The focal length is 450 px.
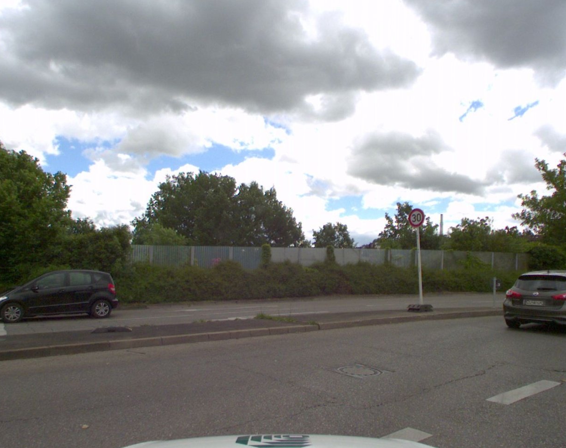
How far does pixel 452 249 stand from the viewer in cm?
3288

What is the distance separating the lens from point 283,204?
53682 mm

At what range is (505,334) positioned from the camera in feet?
33.9

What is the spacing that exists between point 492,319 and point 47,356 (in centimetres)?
1173

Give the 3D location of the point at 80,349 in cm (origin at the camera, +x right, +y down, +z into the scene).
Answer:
(-357, 218, 762)

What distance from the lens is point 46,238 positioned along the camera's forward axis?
1826 cm

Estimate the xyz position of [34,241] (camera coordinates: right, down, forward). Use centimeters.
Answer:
(-993, 71, 1751)

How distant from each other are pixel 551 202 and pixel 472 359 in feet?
101

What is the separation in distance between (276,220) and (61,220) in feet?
85.9

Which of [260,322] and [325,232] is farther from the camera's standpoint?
[325,232]

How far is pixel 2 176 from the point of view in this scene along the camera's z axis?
18.7 metres

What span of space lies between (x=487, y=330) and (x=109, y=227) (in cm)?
1497

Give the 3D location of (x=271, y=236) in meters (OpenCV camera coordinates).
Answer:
(-1.31, 1.38, 45.82)

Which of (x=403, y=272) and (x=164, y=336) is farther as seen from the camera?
(x=403, y=272)

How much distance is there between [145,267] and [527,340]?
14957 mm

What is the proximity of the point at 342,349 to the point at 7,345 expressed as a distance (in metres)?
6.00

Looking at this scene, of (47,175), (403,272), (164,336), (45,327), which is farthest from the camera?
(403,272)

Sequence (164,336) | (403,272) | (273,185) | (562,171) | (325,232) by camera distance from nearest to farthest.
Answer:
(164,336), (403,272), (562,171), (273,185), (325,232)

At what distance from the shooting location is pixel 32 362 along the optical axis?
684 cm

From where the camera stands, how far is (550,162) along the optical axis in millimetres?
36227

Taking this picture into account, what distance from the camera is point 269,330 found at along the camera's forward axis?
32.7ft

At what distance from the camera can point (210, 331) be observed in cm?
939

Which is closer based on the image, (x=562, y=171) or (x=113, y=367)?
(x=113, y=367)
